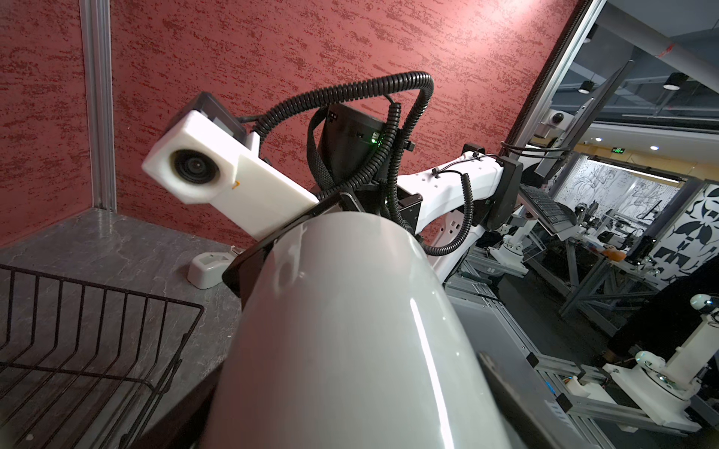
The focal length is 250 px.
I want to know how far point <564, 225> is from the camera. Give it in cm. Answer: It's about 74.0cm away.
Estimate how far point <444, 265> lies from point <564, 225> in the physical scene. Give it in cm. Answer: About 55.0cm, straight-line.
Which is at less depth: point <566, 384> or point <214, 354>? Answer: point <214, 354>
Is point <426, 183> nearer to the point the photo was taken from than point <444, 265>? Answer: Yes.
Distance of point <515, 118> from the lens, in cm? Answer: Around 68.6cm.
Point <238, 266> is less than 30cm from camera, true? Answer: Yes.
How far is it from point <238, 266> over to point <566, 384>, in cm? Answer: About 93.9cm, straight-line.
